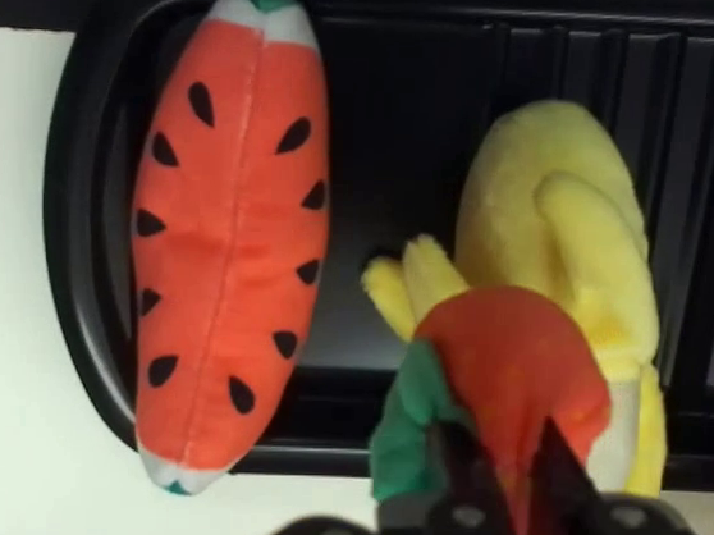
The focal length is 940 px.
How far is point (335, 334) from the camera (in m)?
0.313
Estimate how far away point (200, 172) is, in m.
0.245
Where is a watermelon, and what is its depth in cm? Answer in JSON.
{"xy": [229, 218], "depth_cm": 24.7}
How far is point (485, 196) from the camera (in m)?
0.255
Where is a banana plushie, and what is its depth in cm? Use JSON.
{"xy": [548, 231], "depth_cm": 23.3}
